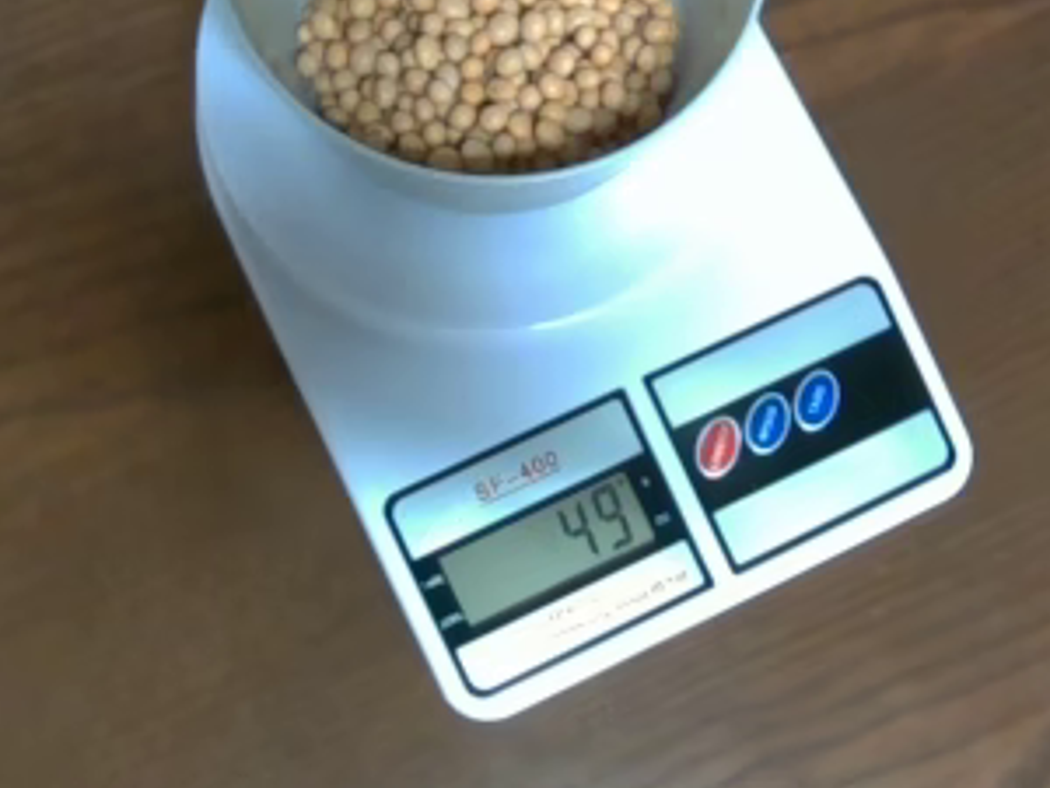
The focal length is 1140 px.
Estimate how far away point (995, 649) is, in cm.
30.5
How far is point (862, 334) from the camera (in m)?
0.29
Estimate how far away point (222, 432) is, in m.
0.30
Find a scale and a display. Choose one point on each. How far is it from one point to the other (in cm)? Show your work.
Scale: pixel (624, 386), depth ≈ 28.9 cm
Display: pixel (582, 530), depth ≈ 28.7 cm
Offset across the image ≈ 3.8 cm
Depth offset = 28.9 − 28.7 = 0.2 cm
Total distance = √(offset across the image² + depth offset²) = √(3.8² + 0.2²) = 3.8 cm
